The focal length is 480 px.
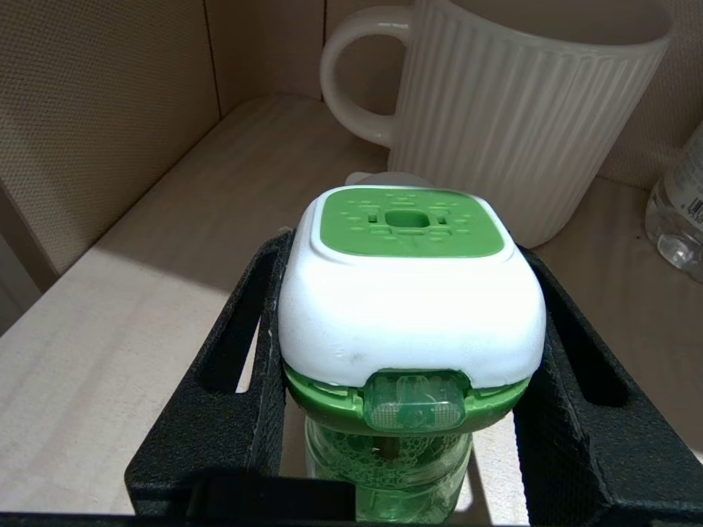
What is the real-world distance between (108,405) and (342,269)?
0.116 metres

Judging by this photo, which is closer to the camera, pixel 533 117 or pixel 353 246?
pixel 353 246

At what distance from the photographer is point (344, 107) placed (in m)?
0.225

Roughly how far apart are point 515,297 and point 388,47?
0.185 meters

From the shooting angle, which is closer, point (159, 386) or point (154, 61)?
point (159, 386)

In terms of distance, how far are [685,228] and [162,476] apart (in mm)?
236

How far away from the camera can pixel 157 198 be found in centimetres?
22.3

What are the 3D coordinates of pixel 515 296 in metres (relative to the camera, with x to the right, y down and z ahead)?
(0.031, 0.006, 0.088)

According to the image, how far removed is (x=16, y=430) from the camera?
0.503 feet

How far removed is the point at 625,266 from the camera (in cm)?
22.0

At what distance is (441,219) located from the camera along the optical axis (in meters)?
0.105

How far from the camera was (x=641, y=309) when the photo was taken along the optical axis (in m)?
0.206

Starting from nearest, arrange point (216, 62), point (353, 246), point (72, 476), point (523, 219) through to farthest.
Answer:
1. point (353, 246)
2. point (72, 476)
3. point (523, 219)
4. point (216, 62)

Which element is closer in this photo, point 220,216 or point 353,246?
point 353,246

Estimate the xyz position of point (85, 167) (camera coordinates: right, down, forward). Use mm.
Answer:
(-107, -38, 193)

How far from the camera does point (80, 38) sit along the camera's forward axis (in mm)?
172

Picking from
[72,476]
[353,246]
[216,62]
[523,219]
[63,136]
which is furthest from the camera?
[216,62]

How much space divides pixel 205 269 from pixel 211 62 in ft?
0.410

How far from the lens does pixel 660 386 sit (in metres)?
0.182

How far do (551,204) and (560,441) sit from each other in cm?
15.0

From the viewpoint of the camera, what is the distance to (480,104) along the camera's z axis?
0.182m

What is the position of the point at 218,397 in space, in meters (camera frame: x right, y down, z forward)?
(-0.023, 0.023, 0.083)

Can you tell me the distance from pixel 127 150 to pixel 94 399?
11.1 cm
